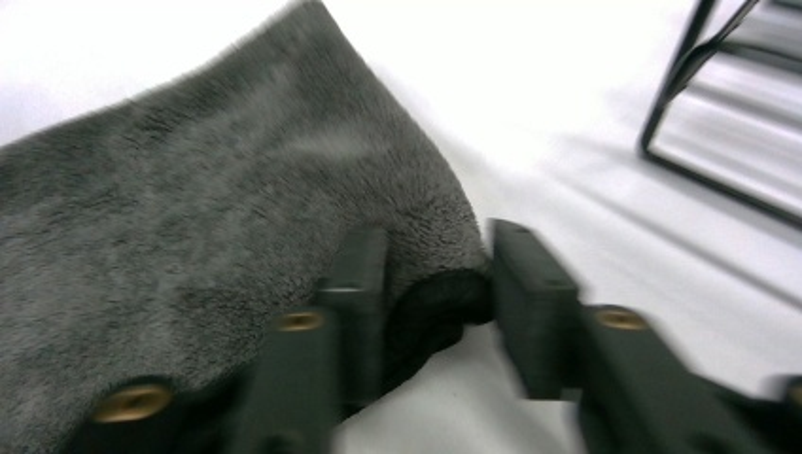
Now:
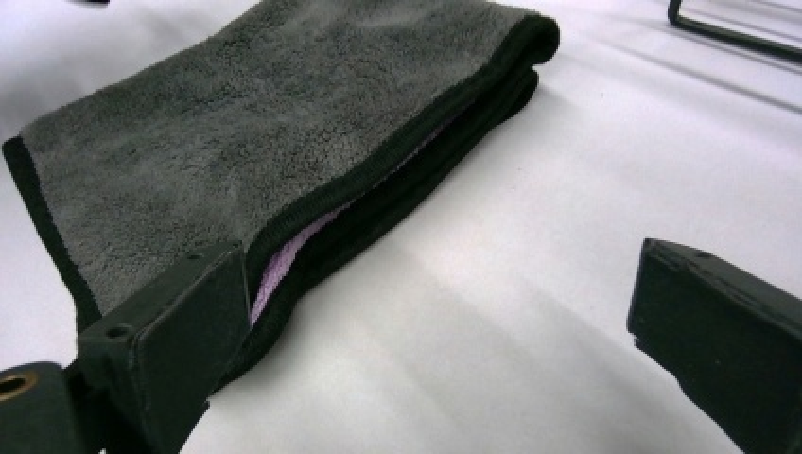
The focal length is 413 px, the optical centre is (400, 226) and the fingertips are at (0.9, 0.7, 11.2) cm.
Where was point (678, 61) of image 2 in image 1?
[655, 217]
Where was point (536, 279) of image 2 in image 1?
out of view
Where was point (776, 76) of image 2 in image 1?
[777, 252]
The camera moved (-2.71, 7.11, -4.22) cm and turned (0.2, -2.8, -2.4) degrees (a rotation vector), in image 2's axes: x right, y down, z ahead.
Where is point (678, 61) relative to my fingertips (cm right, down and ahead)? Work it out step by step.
Match in image 1: (655, 217)
Lens distortion: small
Without the rotation = (655, 217) rotated by (-0.2, 2.8, 2.4) degrees = (684, 230)
Parallax in y = 230 - 61 = 169 px
Pixels from centre = 230 - 226 = 4 px
Depth = (focal length * move down - pixels from centre * move ahead) / parallax = (413 * 7.11 - 4 * (-4.22)) / 169 = (2936.43 - (-16.88)) / 169 = 2953.31 / 169 = 17.5 cm
Right of the camera ≈ 11.9 cm
Down from the camera ≈ -7.1 cm
From the fingertips = (right, down, depth) - fingertips = (11.9, -7.1, 17.5) - (0.9, 0.7, 11.2) = (11.0, -7.8, 6.3) cm
Would closing now pinch that exact spot? no
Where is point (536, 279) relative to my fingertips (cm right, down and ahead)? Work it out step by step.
Match in image 1: out of view, so can't triangulate
Estimated depth ≈ 13.3 cm
Right of the camera = (x - centre x) * depth / focal length = (536 - 400) * 13.3 / 413 = 4.4 cm
Down from the camera = (y - centre y) * depth / focal length = (279 - 226) * 13.3 / 413 = 1.7 cm
From the fingertips = (right, down, depth) - fingertips = (4.4, 1.7, 13.3) - (0.9, 0.7, 11.2) = (3.5, 1.0, 2.1) cm
Would closing now pinch that exact spot? no
